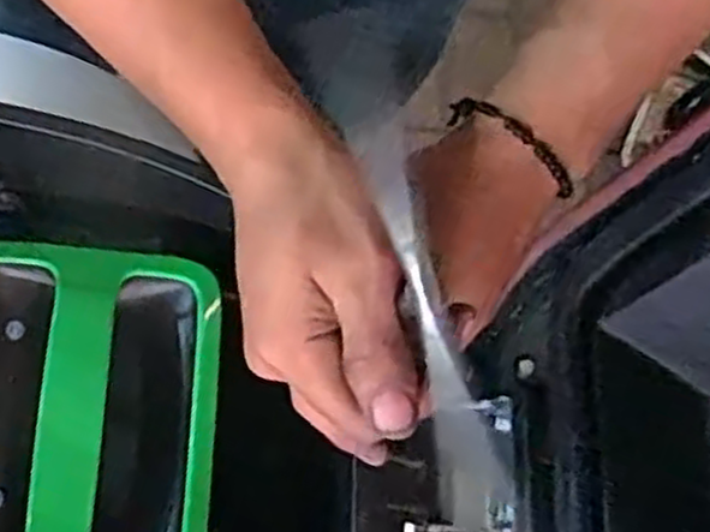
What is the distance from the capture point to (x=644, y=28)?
39.9 cm

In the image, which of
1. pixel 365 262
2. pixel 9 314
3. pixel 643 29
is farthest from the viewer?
pixel 9 314

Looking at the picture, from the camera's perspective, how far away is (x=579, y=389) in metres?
0.495

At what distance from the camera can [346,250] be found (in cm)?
31.5

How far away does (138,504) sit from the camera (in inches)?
17.63

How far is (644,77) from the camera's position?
409 mm

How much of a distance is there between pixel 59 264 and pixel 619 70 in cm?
27.1

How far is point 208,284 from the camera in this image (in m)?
0.463

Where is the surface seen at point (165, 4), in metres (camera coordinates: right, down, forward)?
(-0.070, -0.096, 0.331)

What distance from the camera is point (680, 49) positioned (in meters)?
0.409

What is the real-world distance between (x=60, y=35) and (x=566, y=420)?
1.492ft

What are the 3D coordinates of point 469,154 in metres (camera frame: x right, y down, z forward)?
(0.047, -0.048, 0.416)

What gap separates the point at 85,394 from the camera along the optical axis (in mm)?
427

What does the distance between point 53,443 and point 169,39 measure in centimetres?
20.3

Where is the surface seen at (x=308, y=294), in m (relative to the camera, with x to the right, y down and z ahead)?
(-0.017, 0.010, 0.315)

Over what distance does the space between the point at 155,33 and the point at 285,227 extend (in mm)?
89

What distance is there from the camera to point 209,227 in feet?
1.685

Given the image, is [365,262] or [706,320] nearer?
[365,262]

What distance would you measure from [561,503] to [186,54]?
295 millimetres

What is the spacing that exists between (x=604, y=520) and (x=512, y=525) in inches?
1.80

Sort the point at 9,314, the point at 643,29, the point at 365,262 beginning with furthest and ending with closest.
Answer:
the point at 9,314 > the point at 643,29 > the point at 365,262

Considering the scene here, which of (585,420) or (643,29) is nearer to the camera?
(643,29)
